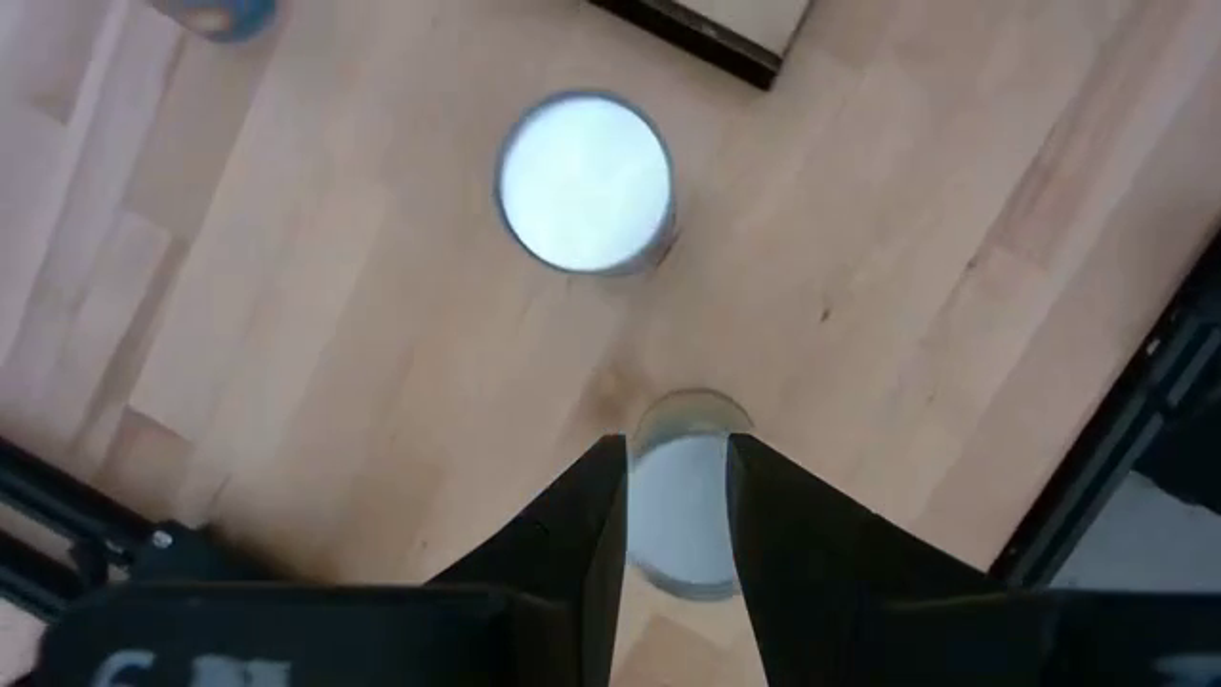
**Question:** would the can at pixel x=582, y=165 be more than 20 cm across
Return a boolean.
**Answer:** false

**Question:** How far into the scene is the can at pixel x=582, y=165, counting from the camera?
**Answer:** 22.5 cm

